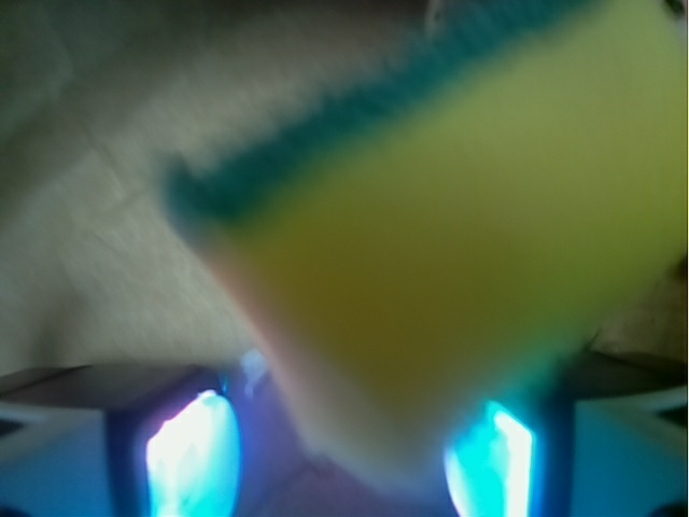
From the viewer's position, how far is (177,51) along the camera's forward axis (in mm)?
69

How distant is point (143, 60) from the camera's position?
6.8cm

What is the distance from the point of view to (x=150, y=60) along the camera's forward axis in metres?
0.069

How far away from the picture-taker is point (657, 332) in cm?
7.7
